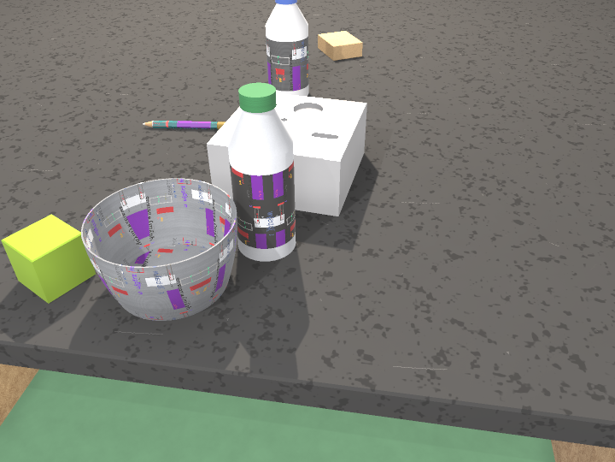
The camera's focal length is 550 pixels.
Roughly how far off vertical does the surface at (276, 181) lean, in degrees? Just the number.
0
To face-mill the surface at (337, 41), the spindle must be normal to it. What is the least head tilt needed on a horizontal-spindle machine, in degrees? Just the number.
89
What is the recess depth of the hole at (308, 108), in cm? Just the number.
0.6
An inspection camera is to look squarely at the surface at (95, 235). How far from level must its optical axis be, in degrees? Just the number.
7
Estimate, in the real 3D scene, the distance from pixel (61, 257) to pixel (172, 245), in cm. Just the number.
10.2
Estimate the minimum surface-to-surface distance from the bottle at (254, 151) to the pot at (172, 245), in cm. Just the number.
0.7
